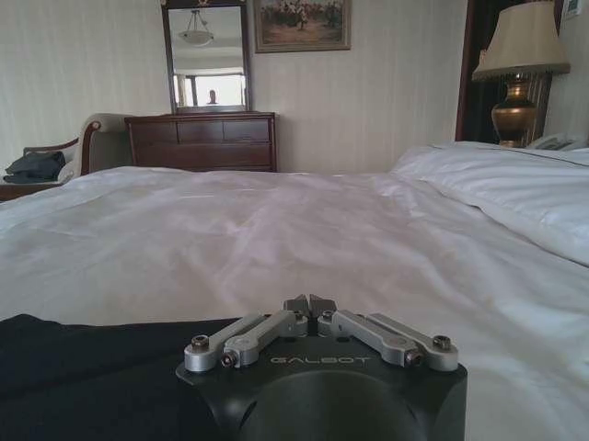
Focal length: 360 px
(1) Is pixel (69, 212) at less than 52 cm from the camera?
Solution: no
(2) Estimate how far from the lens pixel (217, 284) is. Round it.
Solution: 40 cm
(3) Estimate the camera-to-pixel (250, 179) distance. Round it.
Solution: 111 cm
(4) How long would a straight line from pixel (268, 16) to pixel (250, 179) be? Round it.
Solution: 244 cm
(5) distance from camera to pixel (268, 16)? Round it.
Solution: 297 cm
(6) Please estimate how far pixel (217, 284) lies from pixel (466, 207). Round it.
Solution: 58 cm
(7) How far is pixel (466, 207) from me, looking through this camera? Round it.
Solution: 75 cm
